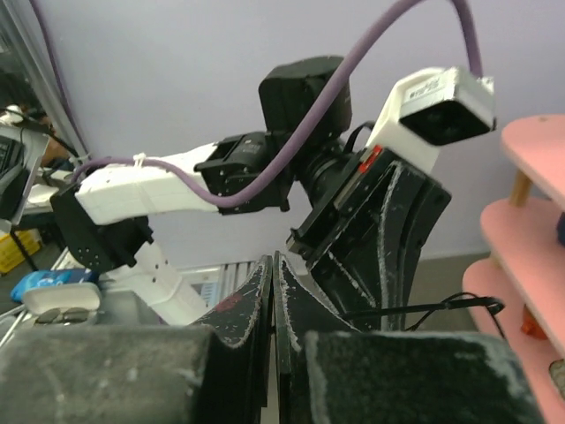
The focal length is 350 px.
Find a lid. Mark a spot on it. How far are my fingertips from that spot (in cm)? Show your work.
Where the fingertips would meet: pixel (273, 262), depth ≈ 14.9 cm
Lid: pixel (81, 295), depth ≈ 81.8 cm
Ahead = object depth - fingertip depth = 81.8 - 14.9 = 66.9 cm
Right of the fingertips ≈ -47.5 cm
Down from the fingertips ≈ 17.2 cm
Total distance = sqrt(ahead^2 + right^2 + down^2) = sqrt(66.9^2 + (-47.5)^2 + 17.2^2) = 83.8 cm
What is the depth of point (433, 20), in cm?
57.9
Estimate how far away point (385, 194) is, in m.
0.22
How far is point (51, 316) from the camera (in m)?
0.81
